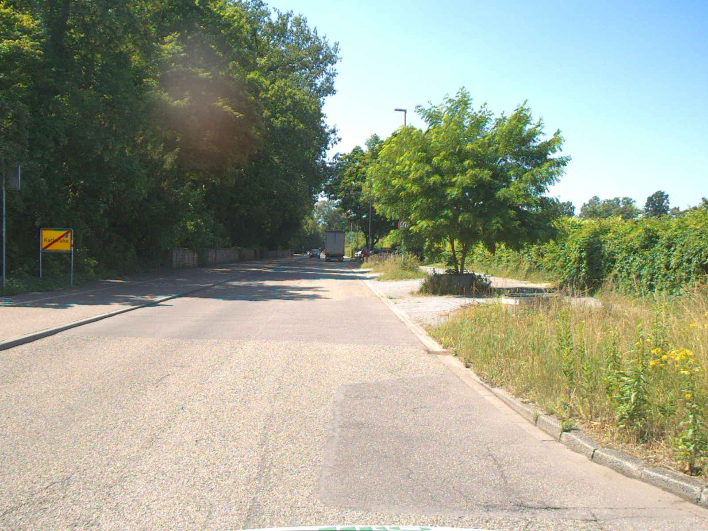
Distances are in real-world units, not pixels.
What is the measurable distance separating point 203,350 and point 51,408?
4.08 m

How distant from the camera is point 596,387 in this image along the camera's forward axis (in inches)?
244

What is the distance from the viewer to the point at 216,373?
842cm

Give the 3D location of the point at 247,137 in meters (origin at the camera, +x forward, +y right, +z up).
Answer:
(41.63, -6.22, 7.11)

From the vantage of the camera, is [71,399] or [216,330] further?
[216,330]

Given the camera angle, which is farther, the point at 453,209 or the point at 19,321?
the point at 453,209

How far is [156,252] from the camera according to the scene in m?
39.3

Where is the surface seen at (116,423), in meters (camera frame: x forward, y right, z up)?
(5.99, -2.00, -1.27)

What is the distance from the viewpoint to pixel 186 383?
781 centimetres

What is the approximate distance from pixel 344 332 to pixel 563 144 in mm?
13800

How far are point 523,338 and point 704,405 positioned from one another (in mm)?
3140

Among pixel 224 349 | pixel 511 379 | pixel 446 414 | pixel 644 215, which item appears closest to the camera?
pixel 446 414

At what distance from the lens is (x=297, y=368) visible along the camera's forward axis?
900 centimetres

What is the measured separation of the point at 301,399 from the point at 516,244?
17050 mm

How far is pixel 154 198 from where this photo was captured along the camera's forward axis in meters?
30.4

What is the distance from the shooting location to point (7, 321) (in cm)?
1261

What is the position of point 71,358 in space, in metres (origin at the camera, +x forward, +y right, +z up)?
(9.31, -3.72, -1.16)

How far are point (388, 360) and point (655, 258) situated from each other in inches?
480

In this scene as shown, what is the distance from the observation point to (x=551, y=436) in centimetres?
610

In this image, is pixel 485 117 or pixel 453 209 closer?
pixel 453 209

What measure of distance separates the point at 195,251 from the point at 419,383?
131 feet

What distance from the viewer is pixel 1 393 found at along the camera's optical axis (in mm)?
6971

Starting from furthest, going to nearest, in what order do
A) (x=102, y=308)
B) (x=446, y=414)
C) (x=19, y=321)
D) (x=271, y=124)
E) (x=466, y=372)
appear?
(x=271, y=124), (x=102, y=308), (x=19, y=321), (x=466, y=372), (x=446, y=414)
